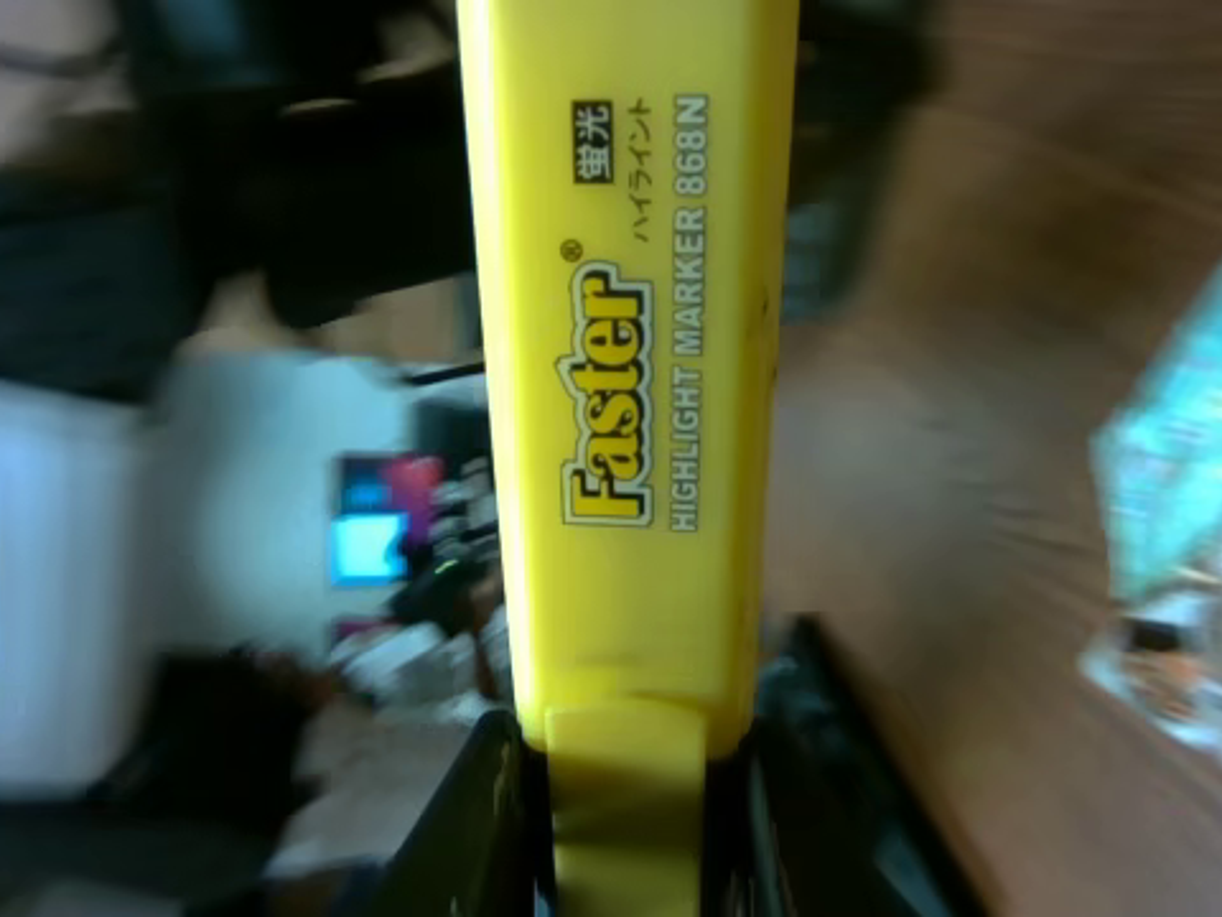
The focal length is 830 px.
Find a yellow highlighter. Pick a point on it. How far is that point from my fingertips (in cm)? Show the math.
Where the fingertips would meet: pixel (647, 759), depth ≈ 9.5 cm
Yellow highlighter: pixel (625, 90), depth ≈ 6.2 cm
Ahead = object depth - fingertip depth = 6.2 - 9.5 = -3.3 cm
Right of the fingertips ≈ -0.2 cm
Down from the fingertips ≈ -6.2 cm
Distance = sqrt(ahead^2 + right^2 + down^2) = sqrt((-3.3)^2 + (-0.2)^2 + (-6.2)^2) = 7.0 cm
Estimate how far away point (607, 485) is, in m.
0.073
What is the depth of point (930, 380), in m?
0.514
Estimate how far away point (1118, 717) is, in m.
0.367
